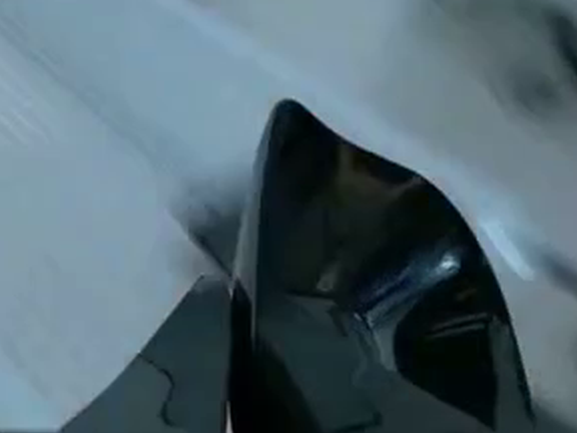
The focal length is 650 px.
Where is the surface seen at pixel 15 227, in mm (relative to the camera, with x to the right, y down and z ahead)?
(-192, 8, 429)

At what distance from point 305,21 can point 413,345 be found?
2346 millimetres

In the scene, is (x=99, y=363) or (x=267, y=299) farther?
(x=99, y=363)

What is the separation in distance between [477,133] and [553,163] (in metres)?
0.223

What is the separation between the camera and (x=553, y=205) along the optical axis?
192.8 cm

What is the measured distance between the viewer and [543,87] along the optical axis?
92.29 inches

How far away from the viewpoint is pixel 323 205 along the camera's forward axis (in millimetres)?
145

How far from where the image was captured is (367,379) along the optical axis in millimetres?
72

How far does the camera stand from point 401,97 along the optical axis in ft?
7.089

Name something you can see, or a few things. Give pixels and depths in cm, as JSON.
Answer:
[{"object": "small black plate", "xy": [377, 275], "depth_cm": 15.0}]

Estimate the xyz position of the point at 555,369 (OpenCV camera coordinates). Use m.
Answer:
(0.558, 0.326, 1.537)

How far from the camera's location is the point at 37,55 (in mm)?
562

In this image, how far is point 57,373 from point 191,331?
0.319 m

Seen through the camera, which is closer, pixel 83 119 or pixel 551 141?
pixel 83 119

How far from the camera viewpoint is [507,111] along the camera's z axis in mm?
2212

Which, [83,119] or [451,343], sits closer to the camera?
[451,343]

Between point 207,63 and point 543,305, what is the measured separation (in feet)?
4.658

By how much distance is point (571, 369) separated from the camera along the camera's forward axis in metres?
1.545
